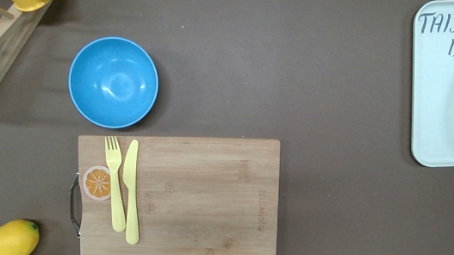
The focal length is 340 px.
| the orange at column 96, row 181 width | 1.8 in |
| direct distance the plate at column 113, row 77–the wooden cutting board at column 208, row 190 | 9.5 in |
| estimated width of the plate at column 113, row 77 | 5.3 in |
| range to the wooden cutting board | 21.7 in |
